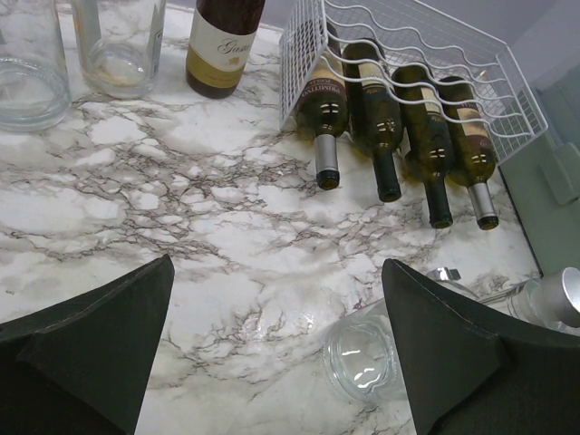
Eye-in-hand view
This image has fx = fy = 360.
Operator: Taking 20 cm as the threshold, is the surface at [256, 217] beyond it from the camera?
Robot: Yes
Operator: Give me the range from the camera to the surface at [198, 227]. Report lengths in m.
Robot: 0.392 m
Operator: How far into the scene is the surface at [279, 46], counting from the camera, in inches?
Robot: 23.6 in
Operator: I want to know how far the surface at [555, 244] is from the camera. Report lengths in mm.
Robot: 567 mm
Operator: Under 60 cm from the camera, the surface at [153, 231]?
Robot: Yes
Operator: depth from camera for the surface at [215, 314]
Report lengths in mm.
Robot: 354 mm
